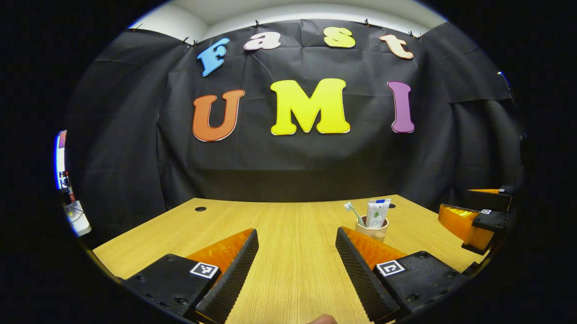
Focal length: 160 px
The depth of the point at x=273, y=51 is 55.2 cm.
The estimated depth of the point at x=166, y=195 from the camera is 63.5 cm.
Of the point at x=194, y=186 and the wooden desktop located at x=289, y=277, the one in front from the camera's view is the wooden desktop located at x=289, y=277.
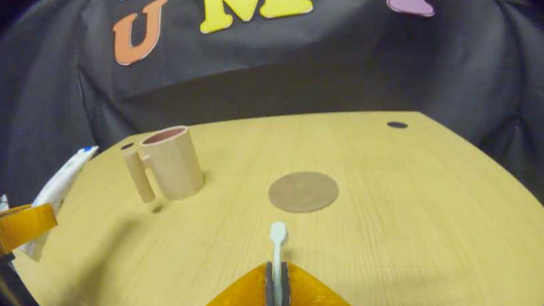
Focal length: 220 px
The depth of the coaster located at x=304, y=191 is 26.9 cm.
The estimated depth of the toothbrush located at x=277, y=246 from the camera is 14.6 cm.
Of the beige handled cup located at x=173, y=162 and the point at x=314, y=234, the one in front from the camera's view is the point at x=314, y=234.
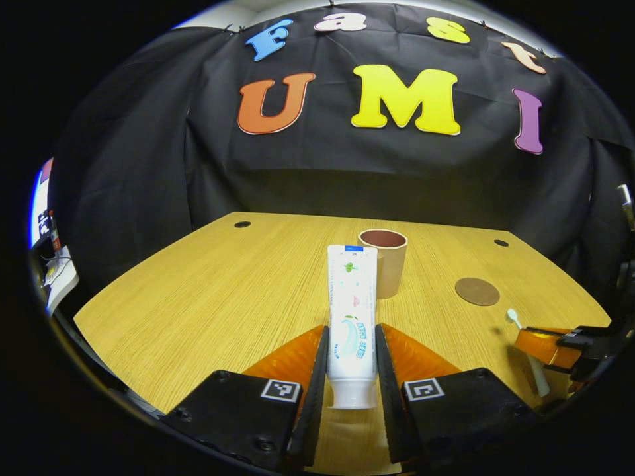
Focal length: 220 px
The depth of the light wooden tabletop located at x=210, y=297 is 29.9 cm.
The estimated depth of the cup located at x=384, y=262 from the camera is 27.9 cm.
Of the toothpaste located at x=351, y=311 and the point at x=450, y=210, the one in front from the camera's view is the toothpaste located at x=351, y=311.
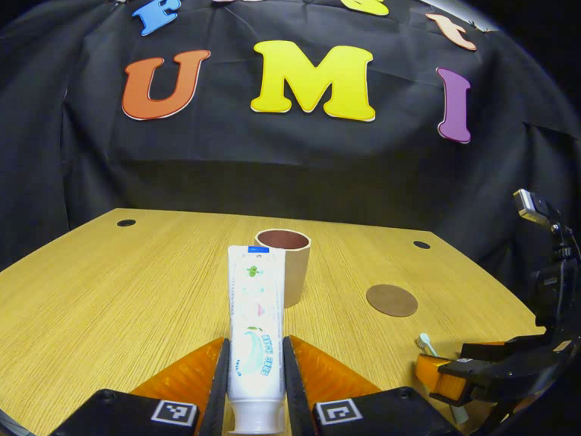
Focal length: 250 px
The depth of the bare wooden desk located at x=93, y=298 is 24.3 cm.
The estimated depth of the point at x=202, y=369 from the camera is 9.3 cm.
Of the point at x=311, y=425 and the point at x=437, y=144, the one in front from the camera's view is the point at x=311, y=425.
